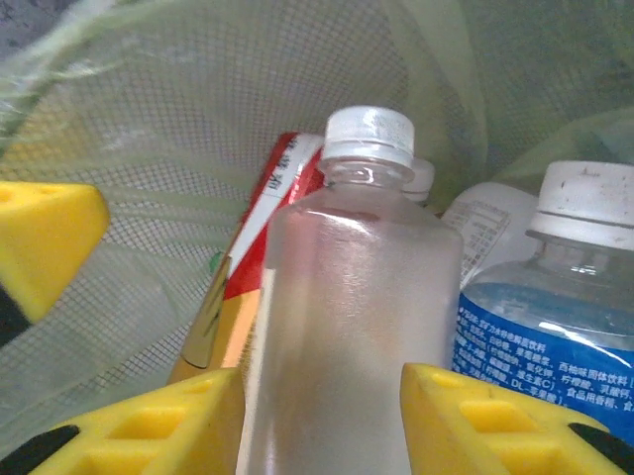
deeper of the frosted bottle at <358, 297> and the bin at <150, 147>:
the bin
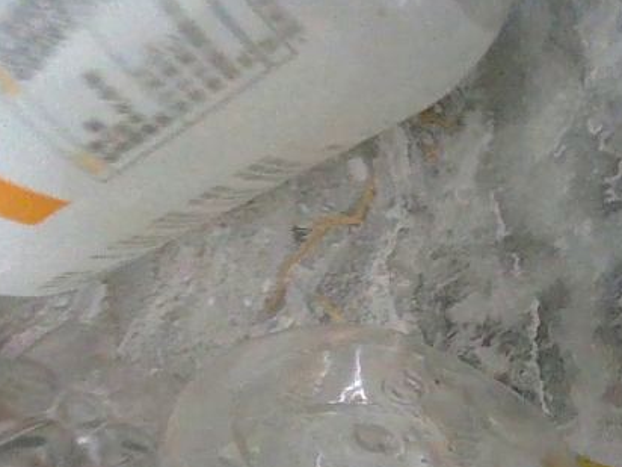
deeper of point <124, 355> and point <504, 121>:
point <124, 355>
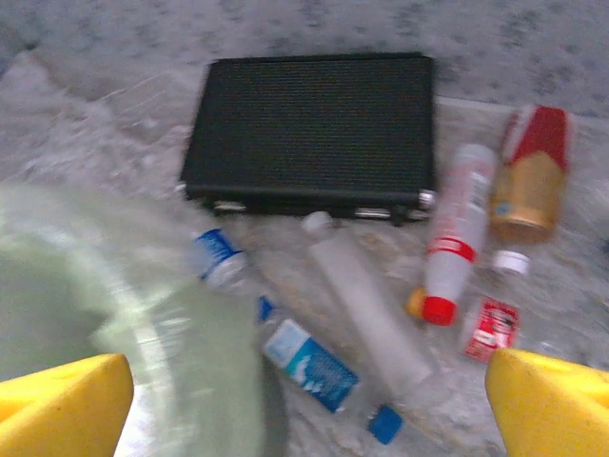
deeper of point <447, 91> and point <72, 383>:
point <447, 91>
